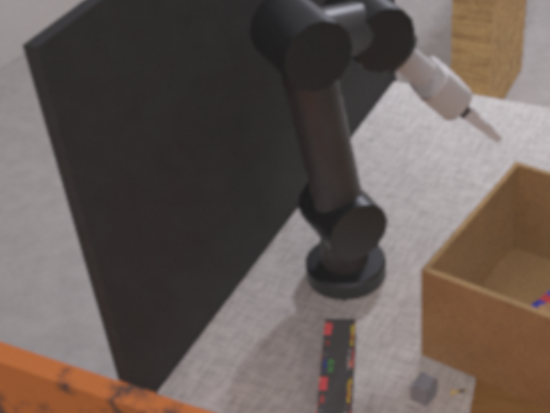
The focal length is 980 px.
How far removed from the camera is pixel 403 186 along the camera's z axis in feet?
5.902

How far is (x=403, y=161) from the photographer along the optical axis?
6.110 feet

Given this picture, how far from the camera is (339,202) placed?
1.475 metres

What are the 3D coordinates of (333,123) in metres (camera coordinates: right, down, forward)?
(0.083, -0.117, 1.388)

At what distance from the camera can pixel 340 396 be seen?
4.443 ft

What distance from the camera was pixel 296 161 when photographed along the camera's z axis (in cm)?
172.6

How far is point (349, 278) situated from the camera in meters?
1.558

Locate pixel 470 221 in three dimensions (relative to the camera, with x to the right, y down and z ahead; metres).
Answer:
(0.288, 0.022, 1.433)

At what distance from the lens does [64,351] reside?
2652 mm

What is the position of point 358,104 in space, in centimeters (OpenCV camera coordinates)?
(16.6, -20.2, 193.8)

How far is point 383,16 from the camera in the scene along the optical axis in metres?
1.408

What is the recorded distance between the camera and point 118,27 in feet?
3.868
